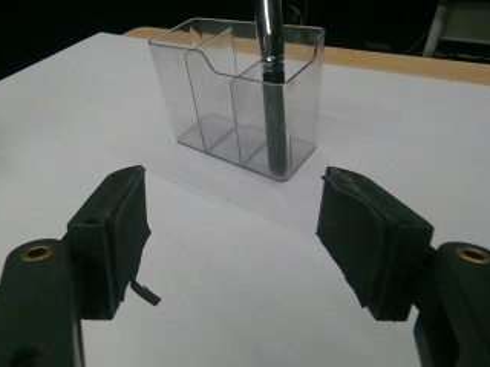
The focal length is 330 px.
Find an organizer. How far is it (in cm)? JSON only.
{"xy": [239, 95], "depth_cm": 23.7}
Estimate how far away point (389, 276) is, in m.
0.07
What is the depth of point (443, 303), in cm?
6.1
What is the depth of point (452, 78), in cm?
38.2
